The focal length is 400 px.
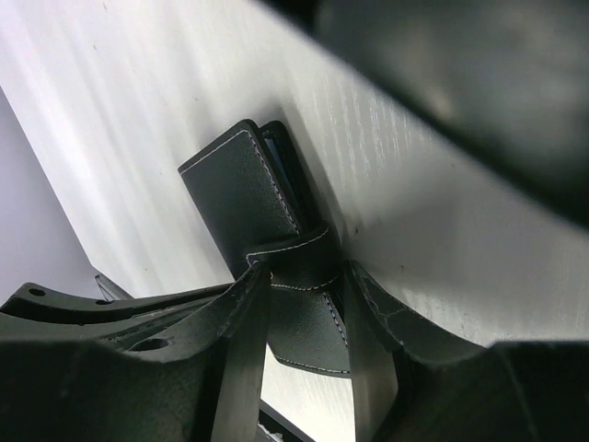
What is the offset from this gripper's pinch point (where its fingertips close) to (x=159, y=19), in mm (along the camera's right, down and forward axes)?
(-64, -107, 30)

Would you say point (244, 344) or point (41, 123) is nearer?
point (244, 344)

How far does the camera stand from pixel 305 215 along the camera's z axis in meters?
0.142

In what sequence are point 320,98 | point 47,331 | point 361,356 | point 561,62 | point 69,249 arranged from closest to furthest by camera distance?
point 561,62, point 361,356, point 320,98, point 47,331, point 69,249

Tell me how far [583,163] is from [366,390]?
6.6 cm

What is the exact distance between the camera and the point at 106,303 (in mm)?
221

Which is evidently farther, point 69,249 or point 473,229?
point 69,249

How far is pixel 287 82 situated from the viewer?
0.135m

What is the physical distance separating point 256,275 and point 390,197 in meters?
0.048

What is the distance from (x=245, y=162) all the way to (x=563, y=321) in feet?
0.357

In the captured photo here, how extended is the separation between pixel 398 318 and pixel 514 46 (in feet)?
0.205

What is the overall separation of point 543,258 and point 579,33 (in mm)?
50

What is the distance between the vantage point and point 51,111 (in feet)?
1.380

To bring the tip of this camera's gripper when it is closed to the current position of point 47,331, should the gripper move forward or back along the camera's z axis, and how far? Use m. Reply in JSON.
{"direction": "forward", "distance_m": 0.032}

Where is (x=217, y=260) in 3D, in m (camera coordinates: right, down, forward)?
(-0.048, 0.024, 0.251)

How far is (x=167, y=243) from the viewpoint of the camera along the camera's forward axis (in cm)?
31.3

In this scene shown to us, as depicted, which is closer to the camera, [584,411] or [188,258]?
[584,411]

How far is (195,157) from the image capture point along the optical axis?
6.63 inches

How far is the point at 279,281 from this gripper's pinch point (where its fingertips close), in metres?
0.012

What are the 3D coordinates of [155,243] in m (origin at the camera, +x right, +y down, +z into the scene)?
(-0.117, 0.019, 0.339)

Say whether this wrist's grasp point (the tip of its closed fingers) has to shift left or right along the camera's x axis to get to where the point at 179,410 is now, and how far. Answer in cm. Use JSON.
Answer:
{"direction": "left", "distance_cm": 2.0}

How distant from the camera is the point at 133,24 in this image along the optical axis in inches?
7.89

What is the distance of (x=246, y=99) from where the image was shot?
0.157 metres

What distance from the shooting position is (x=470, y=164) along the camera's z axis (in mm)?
98

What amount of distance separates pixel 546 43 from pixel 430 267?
68mm

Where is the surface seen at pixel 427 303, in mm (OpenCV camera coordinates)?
(44, 27, 130)

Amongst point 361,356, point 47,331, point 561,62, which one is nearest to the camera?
point 561,62
